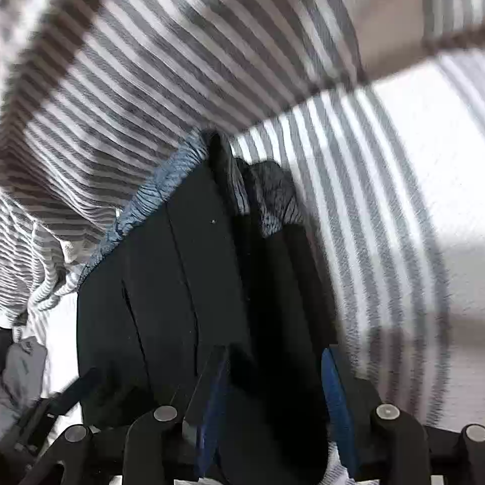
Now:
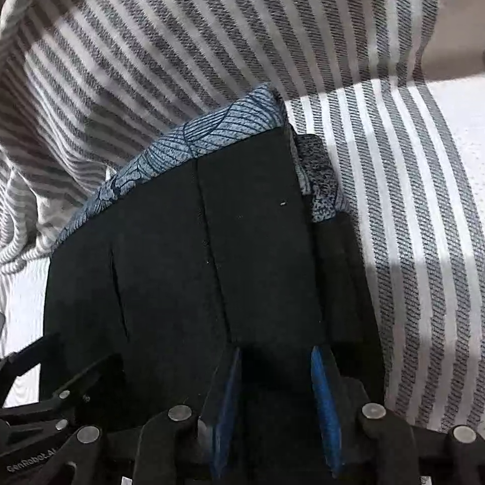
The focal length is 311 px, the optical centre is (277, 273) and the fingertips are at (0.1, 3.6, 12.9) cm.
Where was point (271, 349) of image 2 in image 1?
[246, 349]
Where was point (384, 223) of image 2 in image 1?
[342, 224]
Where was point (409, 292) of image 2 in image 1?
[367, 284]
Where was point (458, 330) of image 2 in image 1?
[415, 313]
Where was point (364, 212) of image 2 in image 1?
[325, 217]
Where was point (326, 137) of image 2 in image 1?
[288, 155]
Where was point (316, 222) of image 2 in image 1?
[266, 237]
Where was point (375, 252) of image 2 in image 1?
[336, 252]
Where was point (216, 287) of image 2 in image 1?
[190, 303]
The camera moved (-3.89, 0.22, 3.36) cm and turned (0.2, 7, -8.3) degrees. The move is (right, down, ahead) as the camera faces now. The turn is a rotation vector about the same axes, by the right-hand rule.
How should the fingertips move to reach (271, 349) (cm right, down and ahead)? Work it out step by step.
In image 1: (246, 349)
Lens distortion: small
Corrected for the turn = (246, 349) rotated by (-0.2, -7, 8.3) degrees = (196, 344)
Parallax in x = 196 - 271 = -75 px
Pixels from centre = 196 - 277 = -81 px
Depth = (focal length * move right - pixels from centre * move ahead) / parallax = (311 * (-3.89) - (-81) * 3.36) / (-75) = (-1209.79 - (-272.16)) / (-75) = -937.63 / (-75) = 12.5 cm
Right of the camera = (x - centre x) * depth / focal length = (271 - 277) * 12.5 / 311 = -0.2 cm
Down from the camera = (y - centre y) * depth / focal length = (349 - 273) * 12.5 / 311 = 3.1 cm
Offset = (right, down, depth) - fingertips = (-0.2, 3.1, 12.5) - (0.1, 3.6, 12.9) = (-0.3, -0.5, -0.4) cm
Between the fingers? yes
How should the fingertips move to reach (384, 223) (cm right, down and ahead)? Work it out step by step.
In image 1: (342, 224)
Lens distortion: small
Corrected for the turn = (342, 224) rotated by (-0.2, -7, 8.3) degrees = (309, 233)
Parallax in x = 309 - 384 = -75 px
Pixels from centre = 309 - 277 = 32 px
Depth = (focal length * move right - pixels from centre * move ahead) / parallax = (311 * (-3.89) - 32 * 3.36) / (-75) = (-1209.79 - 107.52) / (-75) = -1317.31 / (-75) = 17.6 cm
Right of the camera ~ 6.4 cm
Down from the camera ~ -3.0 cm
Offset = (right, down, depth) - fingertips = (6.4, -3.0, 17.6) - (0.1, 3.6, 12.9) = (6.3, -6.6, 4.7) cm
Between the fingers? no
